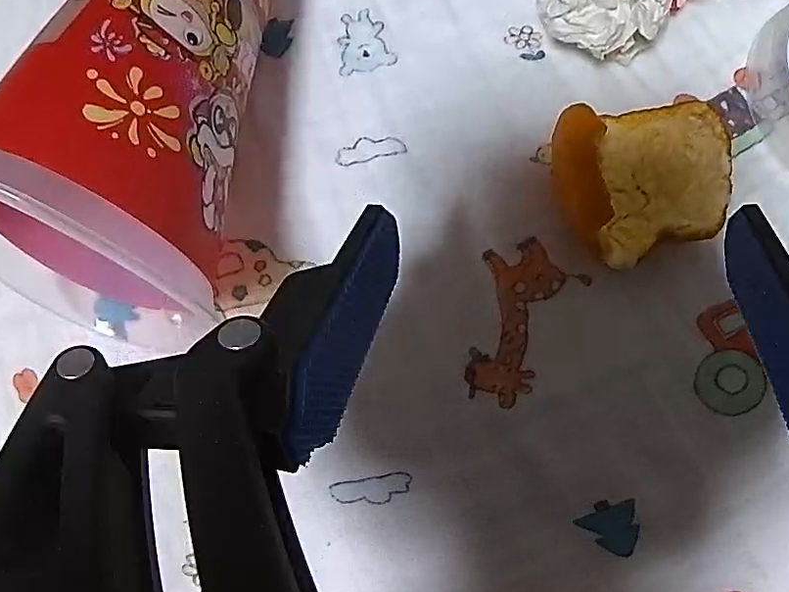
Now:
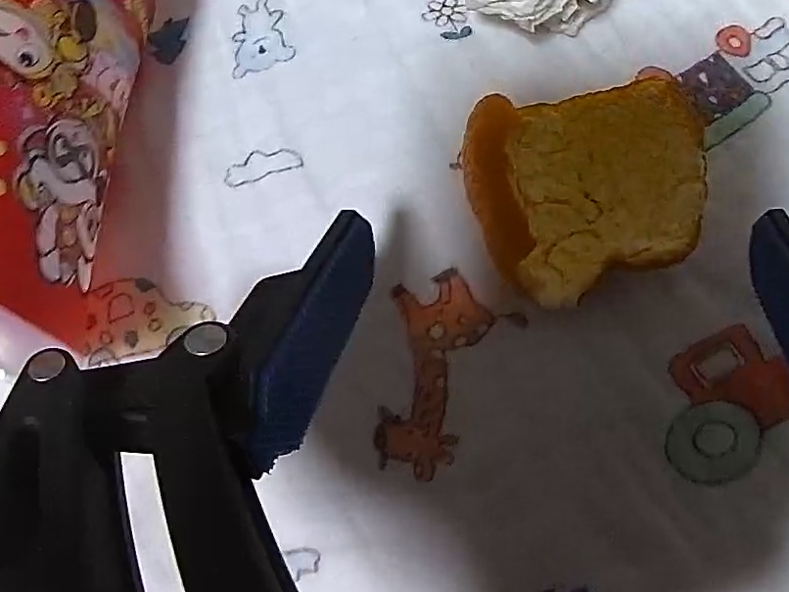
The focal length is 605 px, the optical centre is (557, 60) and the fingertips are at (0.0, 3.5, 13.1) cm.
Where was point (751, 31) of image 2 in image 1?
[760, 72]
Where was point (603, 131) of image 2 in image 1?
[653, 139]
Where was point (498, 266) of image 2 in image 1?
[577, 235]
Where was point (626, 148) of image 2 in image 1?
[669, 153]
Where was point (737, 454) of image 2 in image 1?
[748, 392]
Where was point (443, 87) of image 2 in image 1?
[522, 98]
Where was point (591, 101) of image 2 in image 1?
[646, 116]
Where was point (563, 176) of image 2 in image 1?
[621, 172]
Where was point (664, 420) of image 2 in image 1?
[693, 363]
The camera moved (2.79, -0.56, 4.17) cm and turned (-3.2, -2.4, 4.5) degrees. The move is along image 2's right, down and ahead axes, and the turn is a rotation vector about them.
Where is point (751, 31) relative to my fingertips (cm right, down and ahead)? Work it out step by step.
Match in image 1: (760, 72)
Lens distortion: too large to triangulate
Depth ~ 17.5 cm
Right of the camera ~ 5.8 cm
Down from the camera ~ -0.9 cm
From the fingertips = (right, down, depth) - fingertips = (5.8, -0.9, 17.5) - (0.0, 3.5, 13.1) = (5.8, -4.4, 4.4) cm
Would closing now pinch that exact spot? no
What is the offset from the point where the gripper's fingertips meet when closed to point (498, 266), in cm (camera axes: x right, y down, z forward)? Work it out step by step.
Match in image 1: (577, 235)
Lens distortion: small
Without the rotation = (577, 235) rotated by (3.2, 2.4, -4.5) degrees = (614, 196)
Disparity in x = 614 - 498 = 116 px
Pixels from centre = 614 - 557 = 57 px
Depth = (focal length * move right - pixels from centre * move ahead) / disparity = (605 * 2.79 - 57 * 4.17) / 116 = (1687.95 - 237.69) / 116 = 1450.26 / 116 = 12.5 cm
Right of the camera ~ -1.3 cm
Down from the camera ~ 4.4 cm
From the fingertips = (right, down, depth) - fingertips = (-1.3, 4.4, 12.5) - (0.0, 3.5, 13.1) = (-1.3, 0.9, -0.6) cm
Would closing now pinch that exact spot? yes
